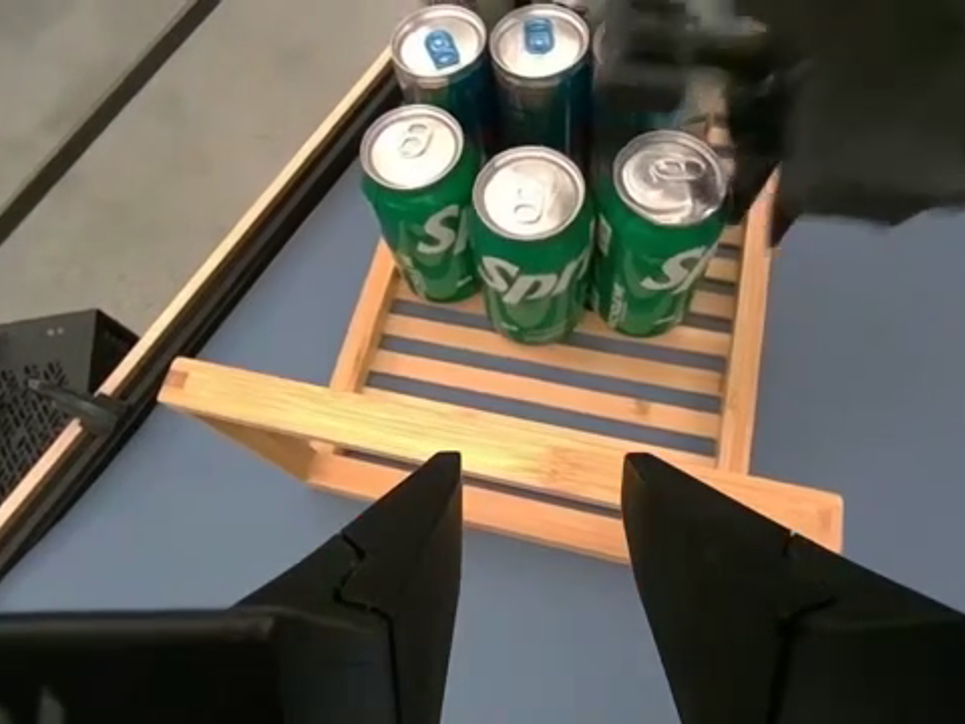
Someone named the side of the green can at (662, 198) that the blue-tabbed can at (439, 39) is on and got it wrong. Which side did they name, right or left?
a) left
b) right
b
In a pixel editor, which arrow, right or left, would you hold to drag a marker placed on the blue-tabbed can at (439, 39) over to the green can at (662, 198)?
a) right
b) left
a
